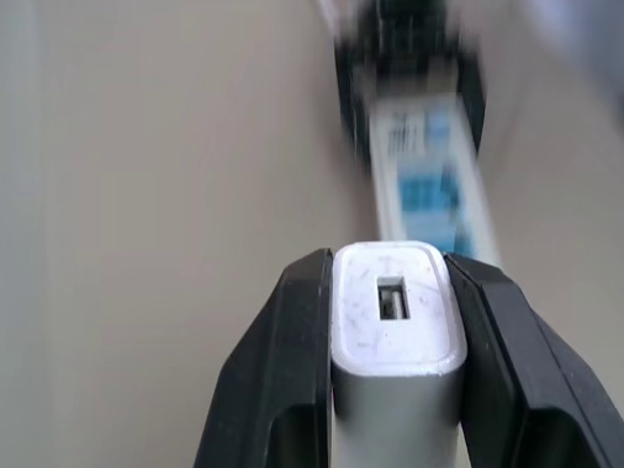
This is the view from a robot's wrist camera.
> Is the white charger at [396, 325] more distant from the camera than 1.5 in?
yes
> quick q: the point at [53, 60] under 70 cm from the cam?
yes
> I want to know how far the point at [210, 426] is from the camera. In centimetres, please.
6.1 cm
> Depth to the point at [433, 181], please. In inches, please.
10.0 in
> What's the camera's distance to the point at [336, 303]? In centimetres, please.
8.3 cm
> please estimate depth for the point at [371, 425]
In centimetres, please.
7.8 cm
